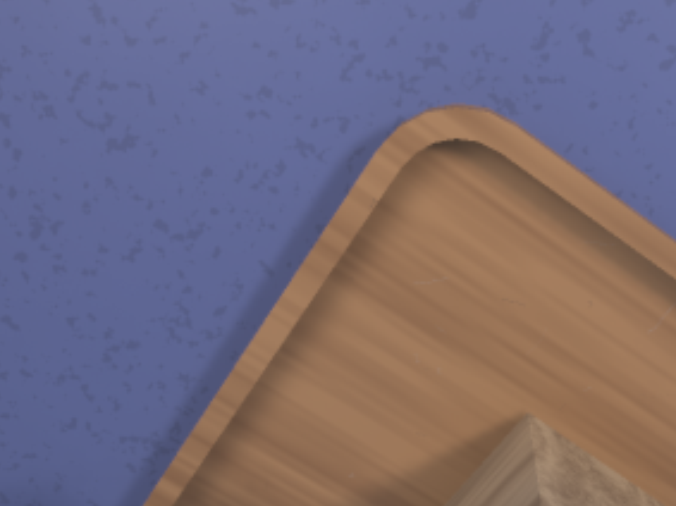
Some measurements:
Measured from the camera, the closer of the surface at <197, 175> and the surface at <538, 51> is the surface at <538, 51>.
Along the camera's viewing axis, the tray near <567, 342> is 0.165 m out.
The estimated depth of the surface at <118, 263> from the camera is 0.184 m.
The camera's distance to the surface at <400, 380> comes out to 0.176 m.
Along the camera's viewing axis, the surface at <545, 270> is 0.161 m out.
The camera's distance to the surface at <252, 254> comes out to 0.177 m.
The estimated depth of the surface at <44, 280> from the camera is 0.190 m.
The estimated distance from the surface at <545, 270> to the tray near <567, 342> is 0.020 m.
